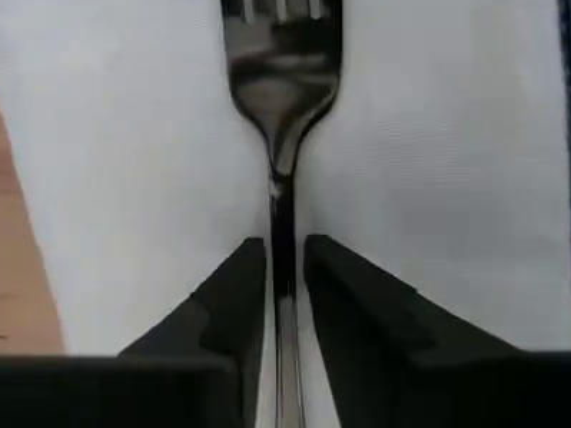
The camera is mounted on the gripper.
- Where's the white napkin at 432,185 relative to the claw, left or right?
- right
